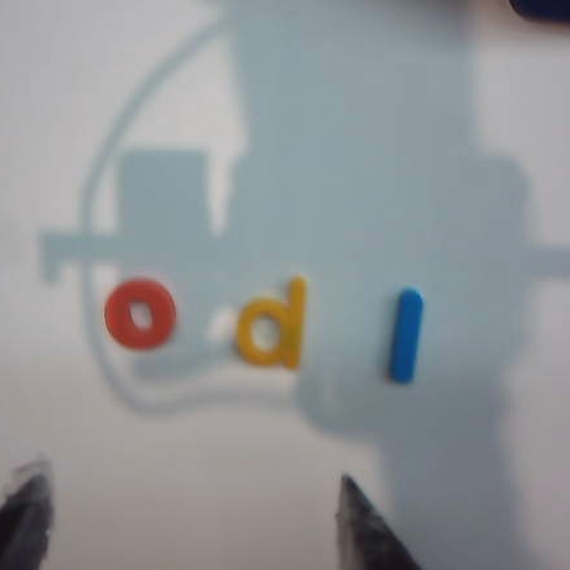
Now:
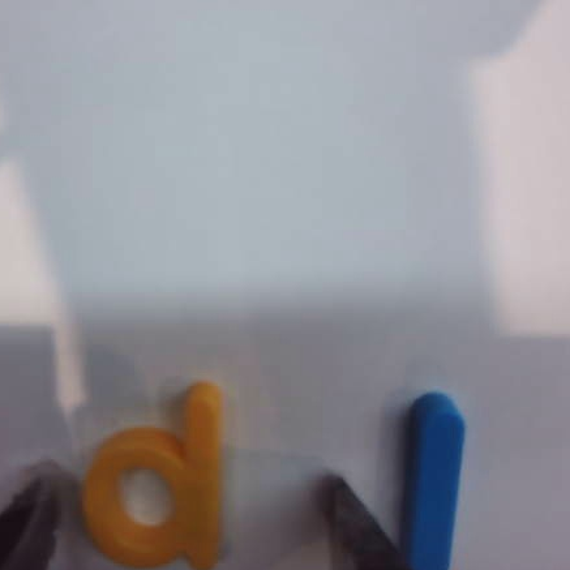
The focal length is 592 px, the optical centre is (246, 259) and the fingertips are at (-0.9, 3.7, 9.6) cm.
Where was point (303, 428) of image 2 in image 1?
[345, 302]
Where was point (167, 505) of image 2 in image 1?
[277, 338]
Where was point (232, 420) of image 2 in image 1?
[311, 297]
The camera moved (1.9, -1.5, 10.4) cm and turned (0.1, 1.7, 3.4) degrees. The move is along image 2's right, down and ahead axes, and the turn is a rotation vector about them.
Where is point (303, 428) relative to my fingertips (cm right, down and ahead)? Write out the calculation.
Same point in image 1: (345, 302)
Lens distortion: small
Without the rotation = (345, 302) rotated by (-0.1, -1.7, -3.4) degrees = (329, 297)
Parallax in y = 297 − 428 = -131 px
Pixels from centre = 297 − 259 = 38 px
Depth = (focal length × move down − pixels from centre × move ahead) ÷ parallax = (592 × (-1.5) − 38 × 10.4) ÷ (-131) = (-888 − 395.2) ÷ (-131) = -1283.2 ÷ (-131) = 9.8 cm
Right of the camera = (x − centre x) × depth ÷ focal length = (303 − 246) × 9.8 ÷ 592 = 0.9 cm
Down from the camera = (y − centre y) × depth ÷ focal length = (428 − 259) × 9.8 ÷ 592 = 2.8 cm
Offset = (right, down, depth) − fingertips = (0.9, 2.8, 9.8) − (-0.9, 3.7, 9.6) = (1.8, -0.9, 0.2) cm
Between the fingers? maybe
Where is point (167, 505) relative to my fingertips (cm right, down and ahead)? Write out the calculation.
Same point in image 1: (277, 338)
Lens distortion: small
Without the rotation = (277, 338) rotated by (-0.1, -1.7, -3.4) degrees = (264, 337)
Parallax in y = 337 − 505 = -168 px
Pixels from centre = 337 − 259 = 78 px
Depth = (focal length × move down − pixels from centre × move ahead) ÷ parallax = (592 × (-1.5) − 78 × 10.4) ÷ (-168) = (-888 − 811.2) ÷ (-168) = -1699.2 ÷ (-168) = 10.1 cm
Right of the camera = (x − centre x) × depth ÷ focal length = (167 − 246) × 10.1 ÷ 592 = -1.3 cm
Down from the camera = (y − centre y) × depth ÷ focal length = (505 − 259) × 10.1 ÷ 592 = 4.2 cm
Offset = (right, down, depth) − fingertips = (-1.3, 4.2, 10.1) − (-0.9, 3.7, 9.6) = (-0.4, 0.5, 0.5) cm
Between the fingers? yes
